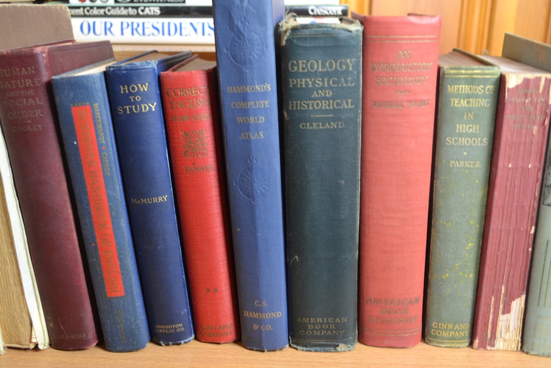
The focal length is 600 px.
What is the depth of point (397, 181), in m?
0.44
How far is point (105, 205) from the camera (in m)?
0.44
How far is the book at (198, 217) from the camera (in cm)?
46.7
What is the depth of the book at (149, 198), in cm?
46.2
